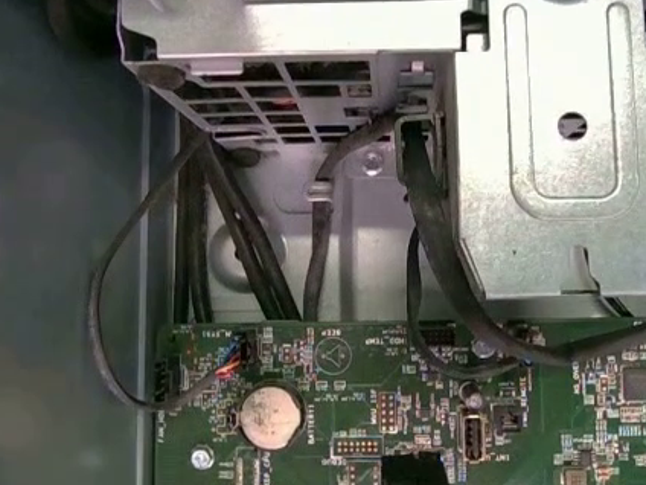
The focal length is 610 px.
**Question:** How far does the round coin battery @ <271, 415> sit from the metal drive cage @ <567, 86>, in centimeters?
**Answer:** 13.6 centimeters

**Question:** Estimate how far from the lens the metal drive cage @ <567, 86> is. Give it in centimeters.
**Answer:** Close to 12.2 centimeters.

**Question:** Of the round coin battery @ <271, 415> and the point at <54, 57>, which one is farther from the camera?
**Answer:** The round coin battery @ <271, 415>, by depth.

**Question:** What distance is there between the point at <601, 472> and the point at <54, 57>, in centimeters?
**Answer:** approx 20.3 centimeters

